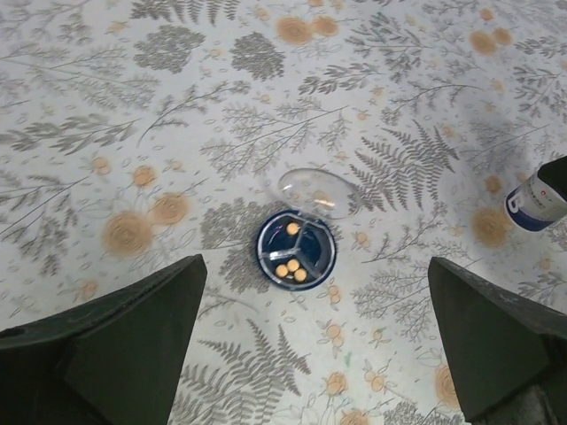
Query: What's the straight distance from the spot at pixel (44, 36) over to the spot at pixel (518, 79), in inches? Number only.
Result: 21.7
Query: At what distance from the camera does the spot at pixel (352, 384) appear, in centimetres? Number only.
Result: 32.8
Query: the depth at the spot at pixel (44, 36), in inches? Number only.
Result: 15.1
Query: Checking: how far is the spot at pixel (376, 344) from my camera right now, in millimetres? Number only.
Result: 342
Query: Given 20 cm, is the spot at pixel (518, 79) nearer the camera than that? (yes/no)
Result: no
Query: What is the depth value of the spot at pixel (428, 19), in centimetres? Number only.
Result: 48.6
